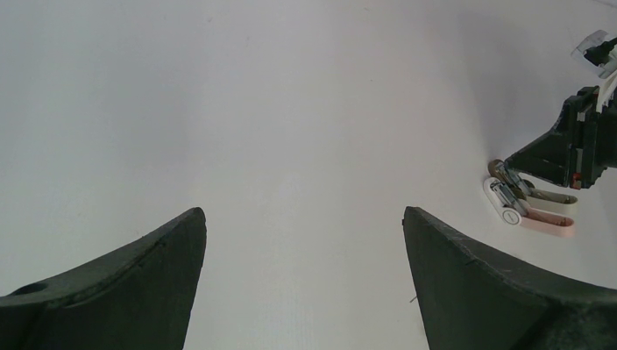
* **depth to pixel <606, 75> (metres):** 0.372
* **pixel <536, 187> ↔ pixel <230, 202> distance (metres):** 0.423
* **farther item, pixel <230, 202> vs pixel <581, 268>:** pixel <581, 268>
